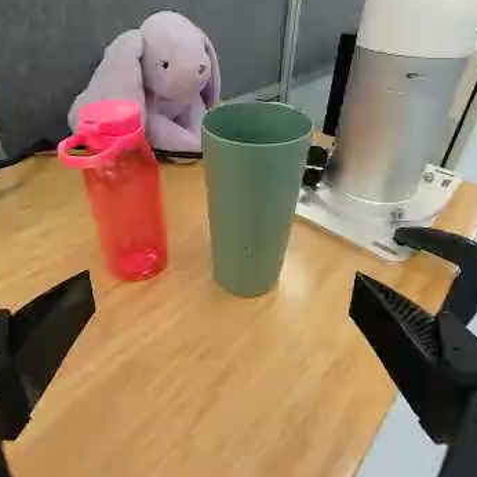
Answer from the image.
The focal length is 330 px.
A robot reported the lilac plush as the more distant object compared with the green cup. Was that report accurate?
yes
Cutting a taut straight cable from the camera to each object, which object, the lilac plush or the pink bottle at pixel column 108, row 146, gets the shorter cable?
the pink bottle
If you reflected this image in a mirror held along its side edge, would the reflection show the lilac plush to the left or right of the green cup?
right
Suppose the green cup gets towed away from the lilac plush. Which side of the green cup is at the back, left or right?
left
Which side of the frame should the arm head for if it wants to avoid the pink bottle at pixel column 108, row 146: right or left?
right
